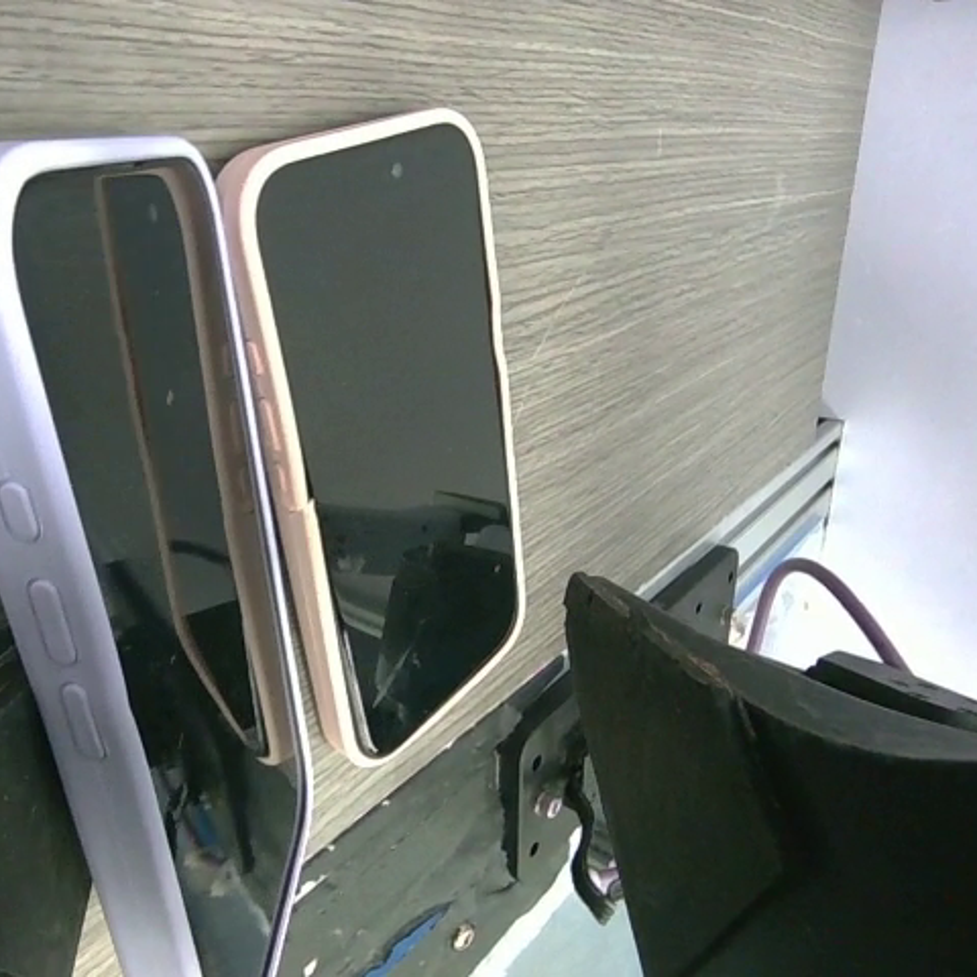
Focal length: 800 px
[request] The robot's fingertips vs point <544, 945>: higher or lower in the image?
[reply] higher
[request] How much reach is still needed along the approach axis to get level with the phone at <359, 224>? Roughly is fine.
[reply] ~6 centimetres
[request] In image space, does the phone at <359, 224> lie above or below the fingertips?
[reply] above
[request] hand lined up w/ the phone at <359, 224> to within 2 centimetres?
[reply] no
